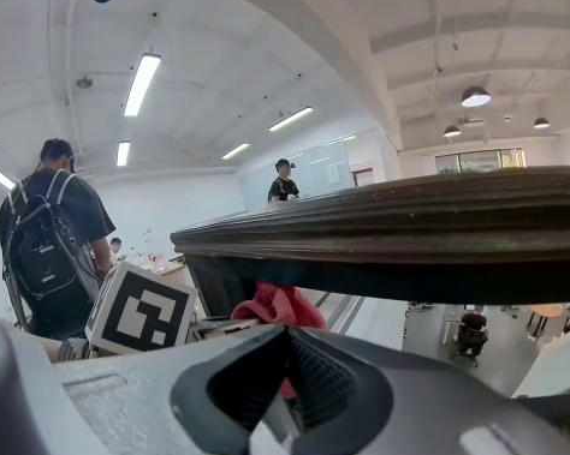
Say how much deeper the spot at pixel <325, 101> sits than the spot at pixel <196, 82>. approximately 1.46 m
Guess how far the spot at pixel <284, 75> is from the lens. approximately 3.24 m
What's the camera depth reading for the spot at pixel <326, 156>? approximately 4.72 m
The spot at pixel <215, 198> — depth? approximately 6.33 m
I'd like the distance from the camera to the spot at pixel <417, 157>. approximately 5.60 m
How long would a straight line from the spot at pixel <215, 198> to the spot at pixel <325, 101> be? approximately 4.70 m
